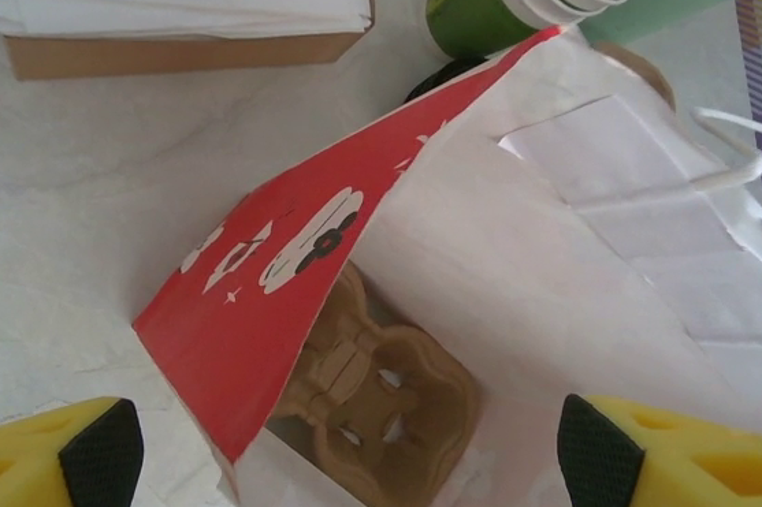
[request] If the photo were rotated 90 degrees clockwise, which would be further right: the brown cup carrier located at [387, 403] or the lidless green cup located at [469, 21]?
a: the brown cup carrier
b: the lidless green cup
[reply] b
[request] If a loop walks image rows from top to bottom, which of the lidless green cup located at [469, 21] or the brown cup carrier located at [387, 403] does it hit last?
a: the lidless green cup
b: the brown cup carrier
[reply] b
